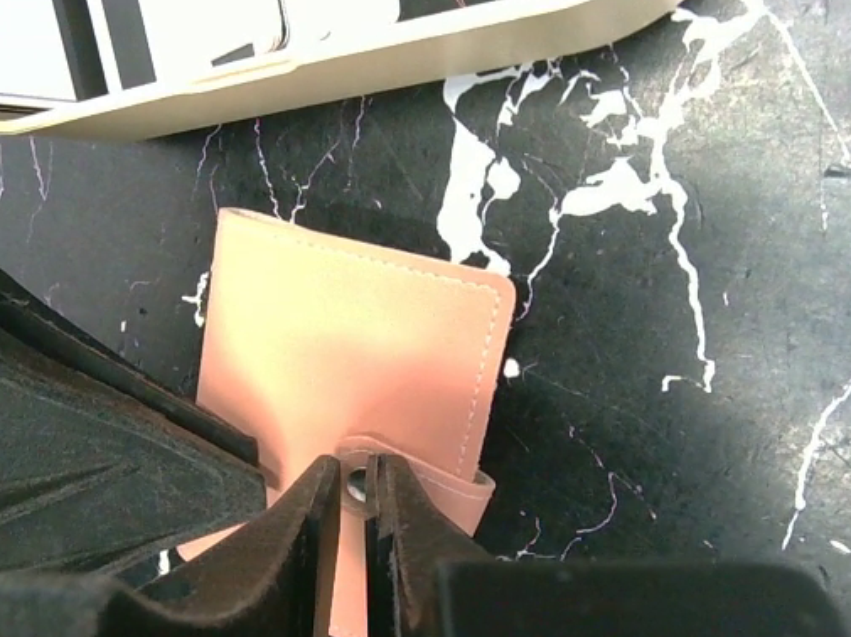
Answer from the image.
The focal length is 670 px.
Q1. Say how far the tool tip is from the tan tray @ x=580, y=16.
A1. 9.7 centimetres

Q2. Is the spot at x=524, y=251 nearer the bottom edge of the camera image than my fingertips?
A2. no

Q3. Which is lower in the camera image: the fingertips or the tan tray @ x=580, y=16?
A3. the fingertips

